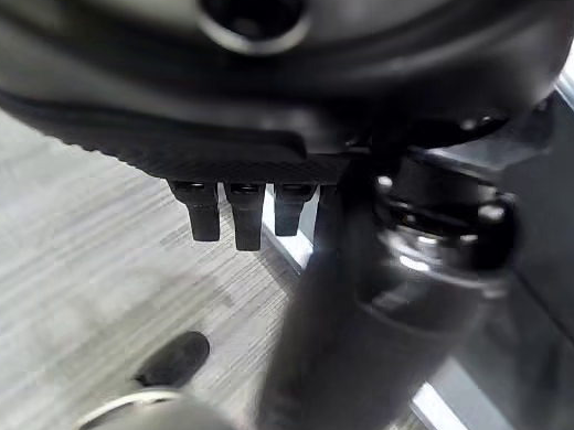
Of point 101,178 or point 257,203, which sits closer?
point 257,203

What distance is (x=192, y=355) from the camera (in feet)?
1.678

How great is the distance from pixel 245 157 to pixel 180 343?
52.1cm

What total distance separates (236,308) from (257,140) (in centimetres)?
54.3

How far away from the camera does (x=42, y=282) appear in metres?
0.483

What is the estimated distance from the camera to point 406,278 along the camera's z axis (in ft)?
0.202

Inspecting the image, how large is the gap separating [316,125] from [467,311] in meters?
0.044

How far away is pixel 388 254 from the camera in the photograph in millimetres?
63

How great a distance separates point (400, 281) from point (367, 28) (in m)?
0.042

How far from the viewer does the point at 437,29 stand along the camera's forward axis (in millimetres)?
48

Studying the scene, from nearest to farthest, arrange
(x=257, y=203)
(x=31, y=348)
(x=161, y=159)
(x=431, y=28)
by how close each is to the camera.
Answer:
1. (x=431, y=28)
2. (x=161, y=159)
3. (x=257, y=203)
4. (x=31, y=348)

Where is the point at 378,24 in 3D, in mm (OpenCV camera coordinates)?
(12, -26, 48)

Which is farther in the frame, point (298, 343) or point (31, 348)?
point (31, 348)

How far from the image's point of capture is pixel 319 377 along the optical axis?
8.0 centimetres

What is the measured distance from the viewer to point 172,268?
559mm

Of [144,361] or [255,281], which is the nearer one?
[144,361]

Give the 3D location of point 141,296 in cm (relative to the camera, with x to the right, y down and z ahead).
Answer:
(-23.5, 13.2, 52.8)

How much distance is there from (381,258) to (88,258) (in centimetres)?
56.1

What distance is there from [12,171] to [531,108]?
657 millimetres

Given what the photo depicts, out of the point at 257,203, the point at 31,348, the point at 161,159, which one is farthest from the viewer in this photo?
the point at 31,348

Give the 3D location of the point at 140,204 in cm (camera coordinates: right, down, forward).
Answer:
(-25.2, -1.7, 57.6)

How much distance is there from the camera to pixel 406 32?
1.93 inches

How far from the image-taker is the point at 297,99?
58 mm
